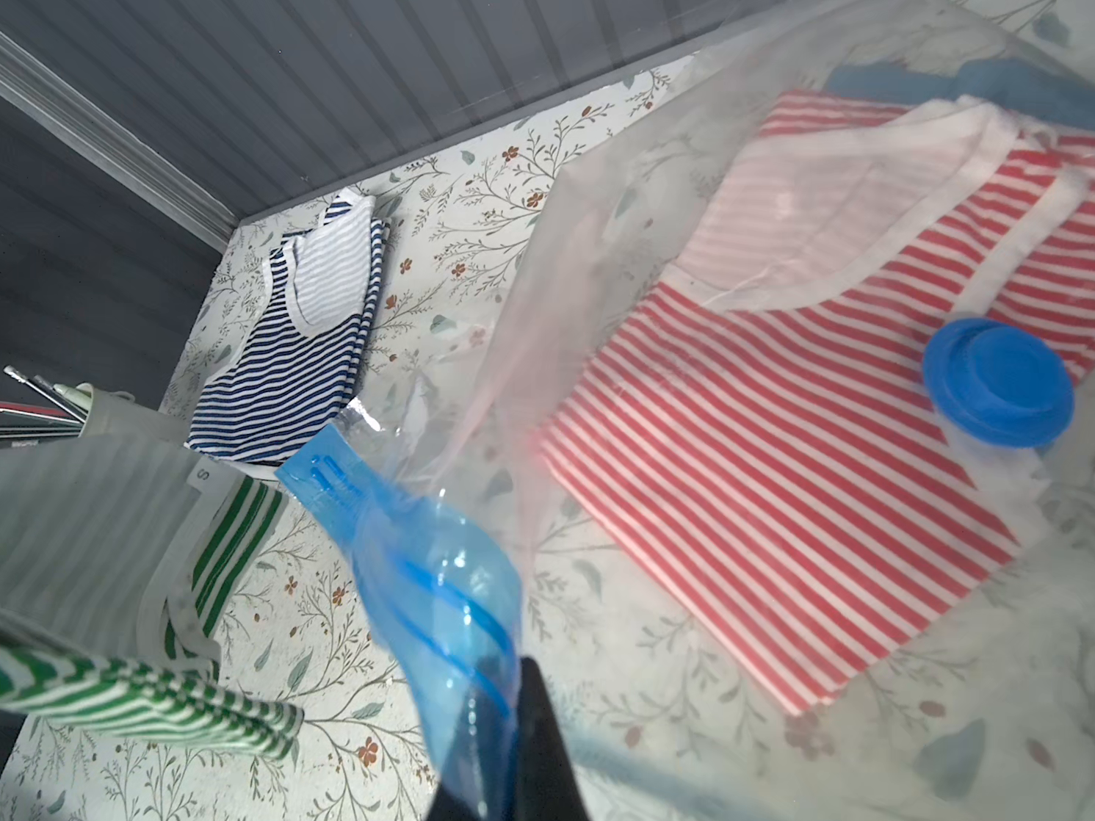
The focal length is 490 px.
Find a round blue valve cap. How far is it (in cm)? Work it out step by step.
Position in the image: (999, 382)
Edge pixels: (967, 434), (1030, 334)
Size in the image = √((1030 − 967)² + (434 − 334)²) = 118 px
True size ≈ 4.5 cm
Depth = focal length × true size ÷ size in the image = 490 × 4.5 ÷ 118 = 18.7 cm
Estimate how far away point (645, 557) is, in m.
0.264
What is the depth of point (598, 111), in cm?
44.8
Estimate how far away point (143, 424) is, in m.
0.517
